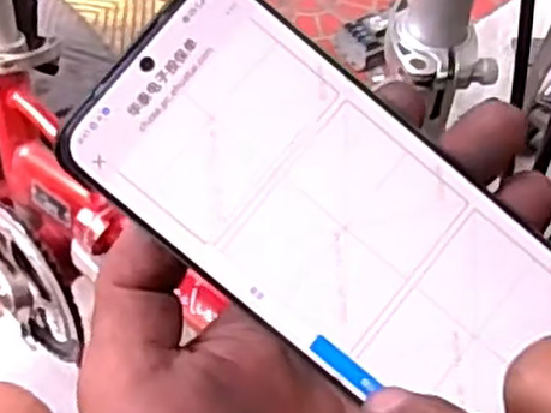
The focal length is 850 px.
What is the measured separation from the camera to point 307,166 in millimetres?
252

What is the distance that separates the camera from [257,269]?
25.1 cm

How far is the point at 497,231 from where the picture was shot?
0.841 ft

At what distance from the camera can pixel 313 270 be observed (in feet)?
0.828

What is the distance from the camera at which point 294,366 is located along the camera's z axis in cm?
25.8

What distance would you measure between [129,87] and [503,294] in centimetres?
12.7

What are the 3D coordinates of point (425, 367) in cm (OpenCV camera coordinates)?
(4.5, 4.8, 25.5)

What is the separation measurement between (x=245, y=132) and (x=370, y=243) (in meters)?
0.049

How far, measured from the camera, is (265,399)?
0.246 meters

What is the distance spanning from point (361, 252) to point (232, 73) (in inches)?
2.56

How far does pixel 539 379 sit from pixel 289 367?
3.42 inches

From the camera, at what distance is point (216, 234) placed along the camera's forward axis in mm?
248

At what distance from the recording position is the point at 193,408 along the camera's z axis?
0.764 ft

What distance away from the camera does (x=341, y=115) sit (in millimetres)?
253

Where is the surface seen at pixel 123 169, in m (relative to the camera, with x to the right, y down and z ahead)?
(-0.044, -0.011, 0.247)

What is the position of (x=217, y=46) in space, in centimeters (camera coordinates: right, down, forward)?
(-1.7, -4.7, 24.9)

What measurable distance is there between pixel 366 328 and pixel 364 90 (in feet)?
0.231

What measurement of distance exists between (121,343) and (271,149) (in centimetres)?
6.9
